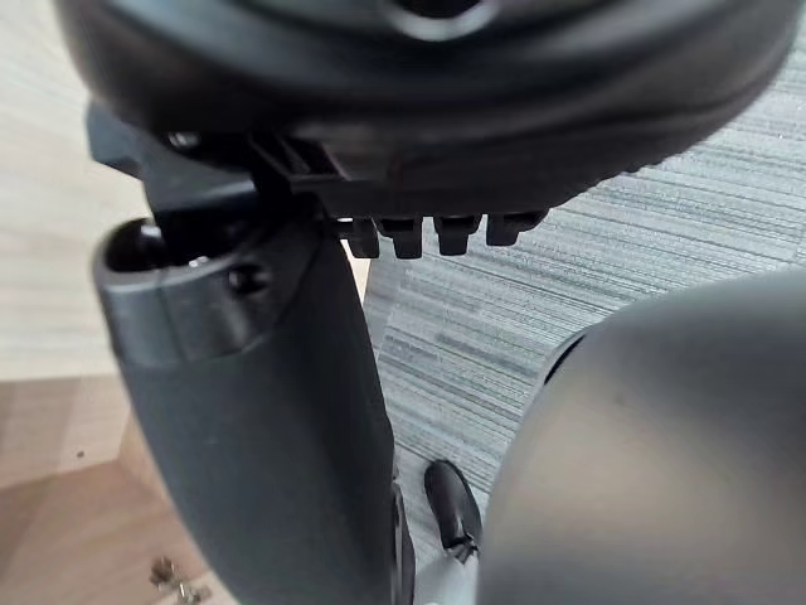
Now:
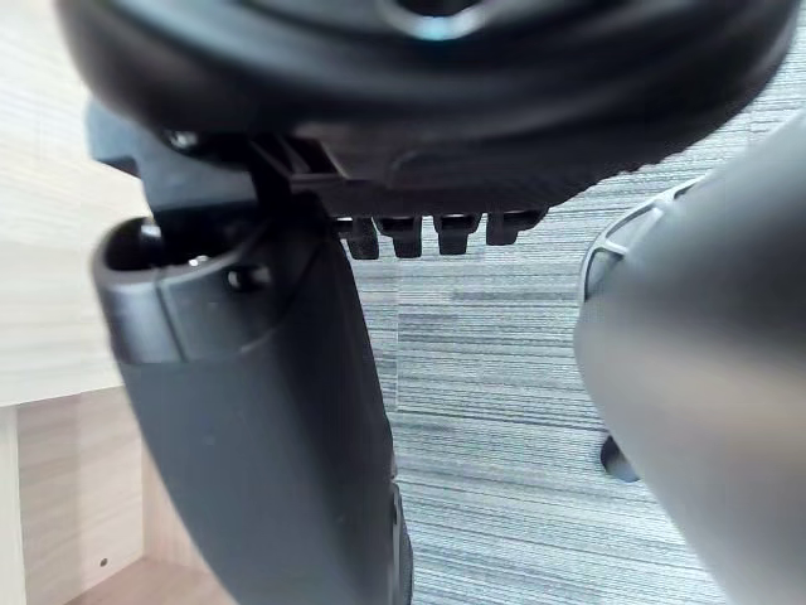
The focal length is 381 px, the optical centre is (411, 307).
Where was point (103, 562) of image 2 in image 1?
[80, 454]
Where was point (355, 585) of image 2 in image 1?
on the gripper
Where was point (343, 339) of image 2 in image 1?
on the gripper
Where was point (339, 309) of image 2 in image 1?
on the gripper
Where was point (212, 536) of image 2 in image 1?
on the gripper
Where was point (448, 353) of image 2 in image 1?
[414, 387]
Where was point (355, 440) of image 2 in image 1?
on the gripper
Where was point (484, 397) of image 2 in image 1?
[432, 439]
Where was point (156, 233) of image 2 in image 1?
on the gripper
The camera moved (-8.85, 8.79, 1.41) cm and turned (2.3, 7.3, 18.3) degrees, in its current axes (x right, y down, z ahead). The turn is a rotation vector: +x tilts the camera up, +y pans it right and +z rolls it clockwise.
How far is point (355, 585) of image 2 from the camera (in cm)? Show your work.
Same point in image 1: it moves with the camera, so can't triangulate
Depth by eye: about 7.1 cm
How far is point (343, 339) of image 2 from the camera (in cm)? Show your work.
Same point in image 1: it moves with the camera, so can't triangulate
Depth by eye: about 6.4 cm
